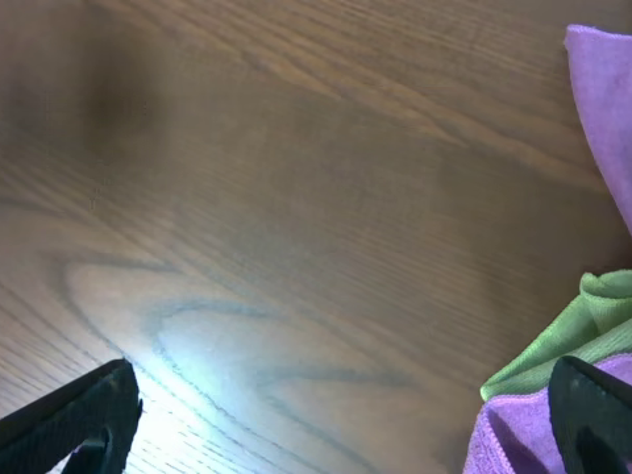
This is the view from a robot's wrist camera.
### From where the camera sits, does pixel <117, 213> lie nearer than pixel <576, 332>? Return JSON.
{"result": false}

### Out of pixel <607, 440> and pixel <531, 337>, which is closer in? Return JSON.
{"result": "pixel <607, 440>"}

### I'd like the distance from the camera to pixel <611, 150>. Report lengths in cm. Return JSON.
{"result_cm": 29.5}

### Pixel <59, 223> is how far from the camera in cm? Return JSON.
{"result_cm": 36.2}

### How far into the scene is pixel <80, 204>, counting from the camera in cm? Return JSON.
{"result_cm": 36.3}

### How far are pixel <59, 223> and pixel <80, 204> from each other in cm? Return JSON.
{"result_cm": 2.3}

